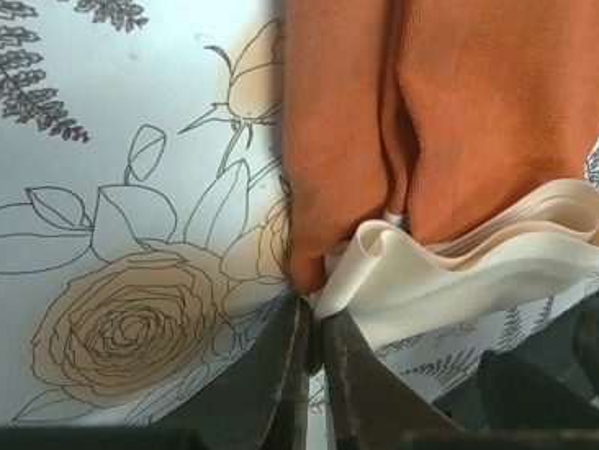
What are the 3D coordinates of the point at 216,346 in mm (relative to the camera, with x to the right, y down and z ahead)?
(-18, 27, 144)

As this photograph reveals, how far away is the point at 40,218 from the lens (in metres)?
0.10

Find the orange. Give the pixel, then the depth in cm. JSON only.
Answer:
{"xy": [498, 35], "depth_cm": 11.8}

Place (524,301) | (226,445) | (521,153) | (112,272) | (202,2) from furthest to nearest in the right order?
(524,301) → (521,153) → (112,272) → (202,2) → (226,445)

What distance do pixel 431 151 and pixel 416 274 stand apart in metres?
0.03

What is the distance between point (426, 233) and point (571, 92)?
4.2cm

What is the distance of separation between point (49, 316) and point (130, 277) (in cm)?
1.5

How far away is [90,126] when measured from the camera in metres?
0.10

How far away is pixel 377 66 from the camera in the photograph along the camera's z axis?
112mm

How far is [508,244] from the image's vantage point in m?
0.14

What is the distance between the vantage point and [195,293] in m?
0.13

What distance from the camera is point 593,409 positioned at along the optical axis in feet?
0.56

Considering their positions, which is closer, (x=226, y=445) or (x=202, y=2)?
(x=226, y=445)

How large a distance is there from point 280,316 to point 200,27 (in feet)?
0.19

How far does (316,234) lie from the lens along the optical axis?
0.422 ft

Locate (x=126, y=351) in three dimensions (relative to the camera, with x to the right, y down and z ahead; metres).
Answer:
(-0.035, 0.025, 0.130)

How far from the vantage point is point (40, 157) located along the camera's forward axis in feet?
0.31

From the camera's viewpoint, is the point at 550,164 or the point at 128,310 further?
the point at 550,164
